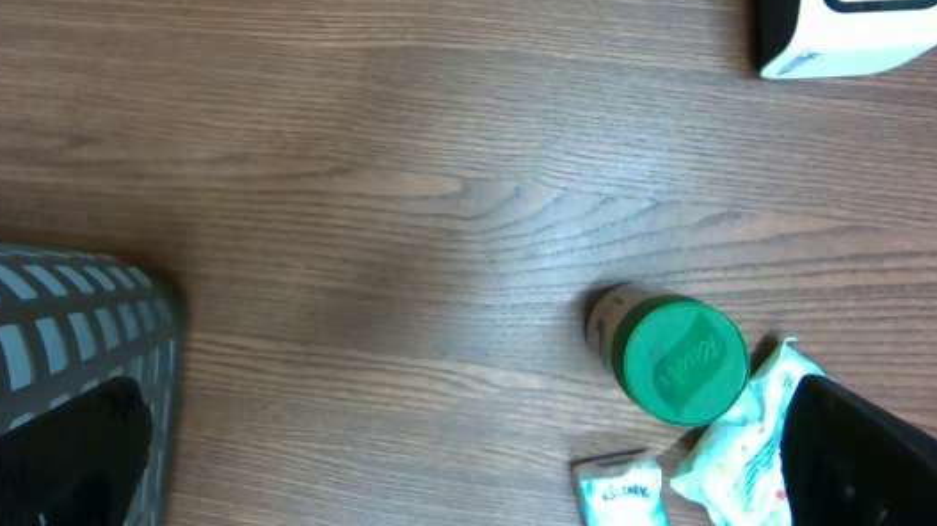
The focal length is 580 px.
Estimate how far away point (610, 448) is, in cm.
38.1
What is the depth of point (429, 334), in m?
0.386
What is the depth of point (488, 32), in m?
0.389
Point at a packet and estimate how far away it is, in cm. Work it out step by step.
Pixel: (616, 478)
Endpoints: (578, 498), (661, 487)
Span in pixels = sqrt((661 - 578)^2 + (498 - 487)^2) = 84 px
True span ≈ 5.1 cm
Depth = focal length * true span / span in pixels = 580 * 5.1 / 84 = 35.2 cm
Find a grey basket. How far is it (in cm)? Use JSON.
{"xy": [4, 324], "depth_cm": 20.1}
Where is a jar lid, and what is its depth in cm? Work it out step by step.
Pixel: (683, 358)
Endpoints: (633, 327), (736, 397)
Span in pixels = sqrt((736 - 633)^2 + (397 - 327)^2) = 125 px
True span ≈ 6.4 cm
Depth = focal length * true span / span in pixels = 580 * 6.4 / 125 = 29.7 cm
